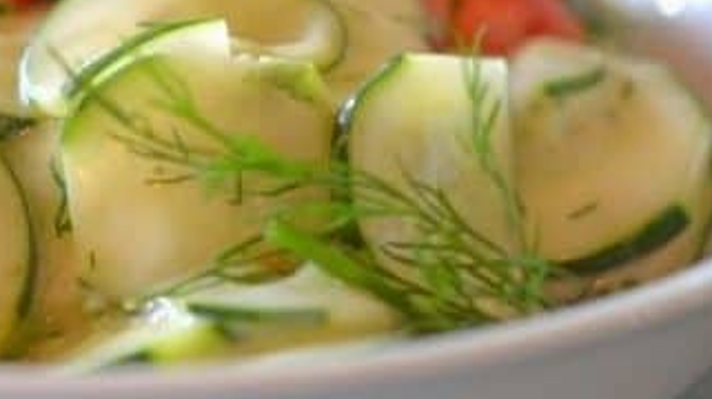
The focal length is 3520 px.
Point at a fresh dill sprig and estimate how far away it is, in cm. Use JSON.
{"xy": [340, 211], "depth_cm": 42.7}
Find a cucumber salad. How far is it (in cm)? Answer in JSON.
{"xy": [25, 109], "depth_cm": 45.0}
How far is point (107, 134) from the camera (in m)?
0.431
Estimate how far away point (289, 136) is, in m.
0.438
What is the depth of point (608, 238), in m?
0.449
